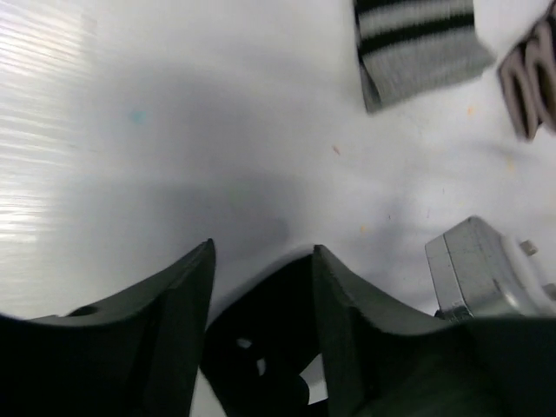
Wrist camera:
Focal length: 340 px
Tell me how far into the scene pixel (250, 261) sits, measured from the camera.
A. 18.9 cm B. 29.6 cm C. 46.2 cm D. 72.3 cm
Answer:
A
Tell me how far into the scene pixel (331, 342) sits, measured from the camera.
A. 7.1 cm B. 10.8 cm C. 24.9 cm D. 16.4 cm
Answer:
B
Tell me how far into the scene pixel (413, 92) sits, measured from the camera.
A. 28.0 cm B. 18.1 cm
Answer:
B
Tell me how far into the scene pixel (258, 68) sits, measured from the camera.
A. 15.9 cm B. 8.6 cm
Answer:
A
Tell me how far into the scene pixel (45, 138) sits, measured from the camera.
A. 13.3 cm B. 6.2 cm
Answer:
A
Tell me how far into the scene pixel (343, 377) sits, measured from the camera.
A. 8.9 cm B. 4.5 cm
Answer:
A
